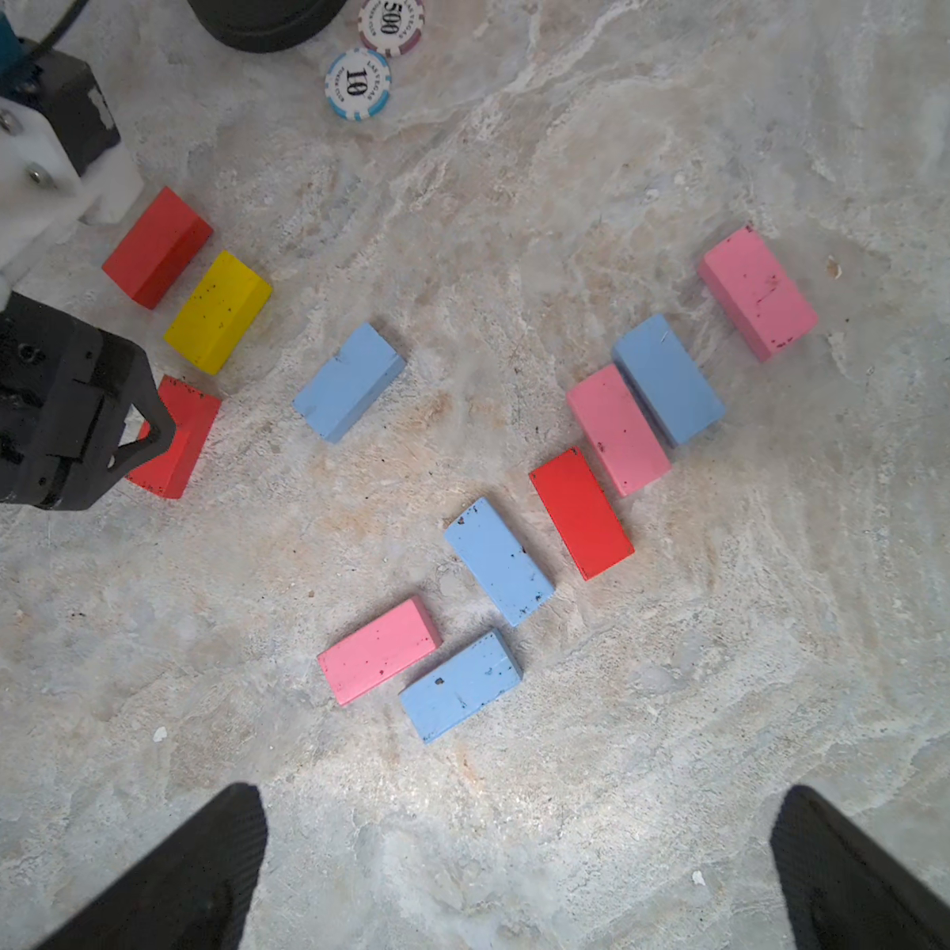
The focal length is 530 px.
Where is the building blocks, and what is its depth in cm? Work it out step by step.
Position in the image: (498, 560)
Opposite edges: (461, 514), (535, 610)
Size in the image = sqrt((535 - 461)**2 + (610 - 514)**2) = 121 px
Real size ~ 6.0 cm
Distance from the camera = focal length * real size / size in the image = 530 * 6.0 / 121 = 26.3 cm
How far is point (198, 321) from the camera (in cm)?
30.7
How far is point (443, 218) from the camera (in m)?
0.31
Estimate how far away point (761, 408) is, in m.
0.28
